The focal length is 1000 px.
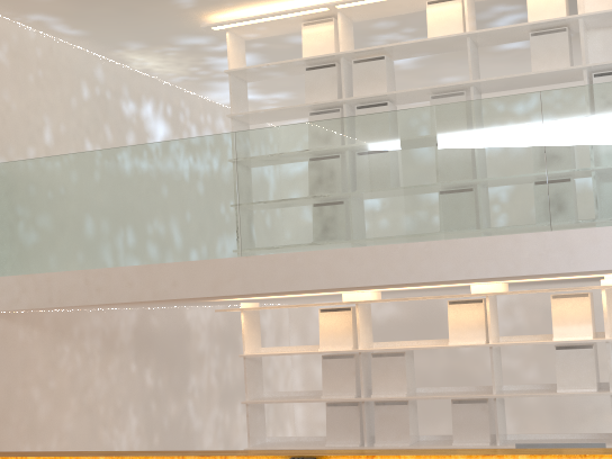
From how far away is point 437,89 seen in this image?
22.1 feet

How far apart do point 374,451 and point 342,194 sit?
96.8 inches

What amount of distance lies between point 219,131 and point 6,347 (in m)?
4.05

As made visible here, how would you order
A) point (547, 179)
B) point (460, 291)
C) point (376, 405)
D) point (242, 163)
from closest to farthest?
point (547, 179), point (242, 163), point (376, 405), point (460, 291)

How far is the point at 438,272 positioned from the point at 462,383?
555 cm

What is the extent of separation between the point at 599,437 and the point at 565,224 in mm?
1926

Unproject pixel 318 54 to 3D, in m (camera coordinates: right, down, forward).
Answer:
(0.09, -1.25, 7.11)

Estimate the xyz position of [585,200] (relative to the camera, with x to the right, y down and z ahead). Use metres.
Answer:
(1.47, -0.15, 5.28)

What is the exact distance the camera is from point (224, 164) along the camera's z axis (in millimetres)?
6045

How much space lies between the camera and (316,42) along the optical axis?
7137mm

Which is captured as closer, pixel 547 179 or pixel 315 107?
pixel 547 179

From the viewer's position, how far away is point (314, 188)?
229 inches

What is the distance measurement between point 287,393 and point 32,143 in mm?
2592

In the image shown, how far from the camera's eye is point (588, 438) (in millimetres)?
6552

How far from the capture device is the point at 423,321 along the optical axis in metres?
10.9

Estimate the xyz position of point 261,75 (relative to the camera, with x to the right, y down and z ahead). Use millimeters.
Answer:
(-331, -1143, 7425)

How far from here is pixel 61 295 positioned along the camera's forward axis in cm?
628

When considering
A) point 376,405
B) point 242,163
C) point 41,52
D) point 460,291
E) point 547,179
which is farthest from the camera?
point 460,291

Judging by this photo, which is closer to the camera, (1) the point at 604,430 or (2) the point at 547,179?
(2) the point at 547,179

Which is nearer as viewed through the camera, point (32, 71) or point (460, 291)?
point (32, 71)

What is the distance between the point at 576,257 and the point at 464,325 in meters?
1.59

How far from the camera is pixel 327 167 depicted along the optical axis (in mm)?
5807

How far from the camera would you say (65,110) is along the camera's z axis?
7.60 meters
